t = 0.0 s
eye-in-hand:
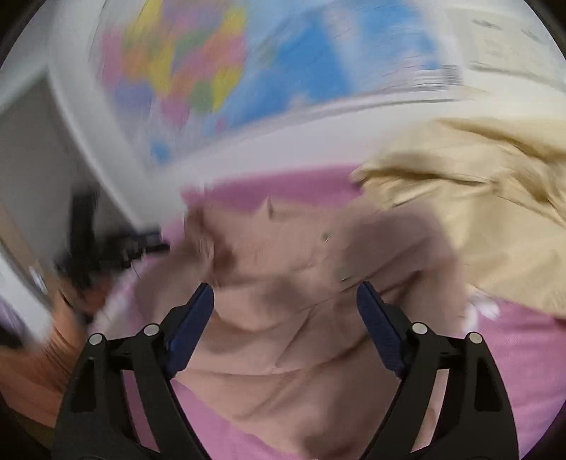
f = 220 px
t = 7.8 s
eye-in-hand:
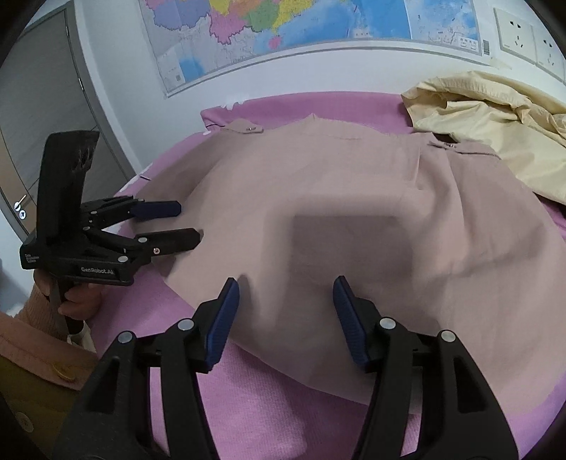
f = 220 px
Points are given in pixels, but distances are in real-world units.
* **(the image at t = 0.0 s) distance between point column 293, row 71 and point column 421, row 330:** 34 centimetres
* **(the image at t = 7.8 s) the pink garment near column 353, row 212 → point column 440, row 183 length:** 9 centimetres
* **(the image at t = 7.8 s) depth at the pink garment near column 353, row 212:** 14 centimetres
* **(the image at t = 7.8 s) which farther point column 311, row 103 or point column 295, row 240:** Point column 311, row 103
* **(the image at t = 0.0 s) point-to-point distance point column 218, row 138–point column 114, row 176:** 103 centimetres
